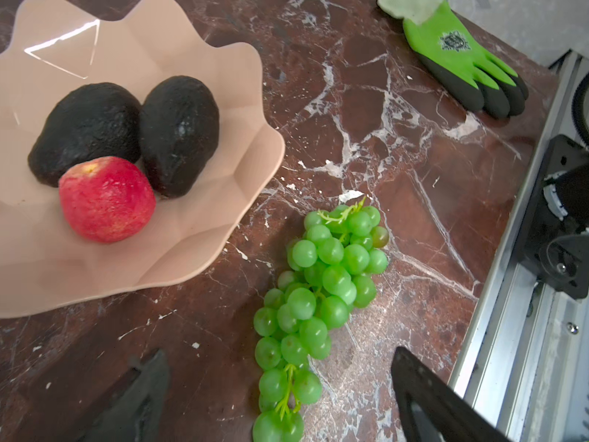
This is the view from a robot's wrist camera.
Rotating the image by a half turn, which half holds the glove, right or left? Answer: left
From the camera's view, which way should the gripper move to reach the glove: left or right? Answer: right
